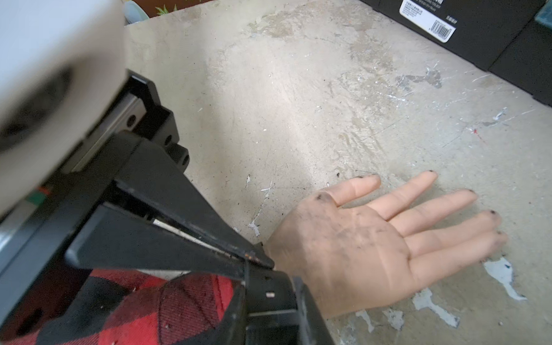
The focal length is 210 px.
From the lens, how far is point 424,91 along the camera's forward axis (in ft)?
0.924

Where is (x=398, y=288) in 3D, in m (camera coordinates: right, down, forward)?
(0.079, 0.070, 0.139)

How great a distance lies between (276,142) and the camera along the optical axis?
0.872 feet

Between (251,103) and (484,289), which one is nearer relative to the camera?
(484,289)

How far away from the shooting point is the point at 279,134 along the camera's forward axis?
0.888ft

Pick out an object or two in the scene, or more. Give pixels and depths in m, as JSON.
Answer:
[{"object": "strap", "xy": [271, 292], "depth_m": 0.093}]

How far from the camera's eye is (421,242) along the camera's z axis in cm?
15.3

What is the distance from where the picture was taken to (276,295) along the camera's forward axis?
93mm

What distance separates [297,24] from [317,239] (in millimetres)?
366

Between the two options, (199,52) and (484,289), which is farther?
(199,52)

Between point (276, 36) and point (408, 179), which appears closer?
point (408, 179)

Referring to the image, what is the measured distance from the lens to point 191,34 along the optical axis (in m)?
0.396

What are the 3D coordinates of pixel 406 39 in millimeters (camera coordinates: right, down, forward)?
(197, -188, 332)

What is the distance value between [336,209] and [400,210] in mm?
56

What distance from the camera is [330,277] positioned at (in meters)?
0.136

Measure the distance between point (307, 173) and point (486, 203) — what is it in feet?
0.565

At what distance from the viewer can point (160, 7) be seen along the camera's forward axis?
468mm

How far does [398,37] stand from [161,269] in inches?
16.28
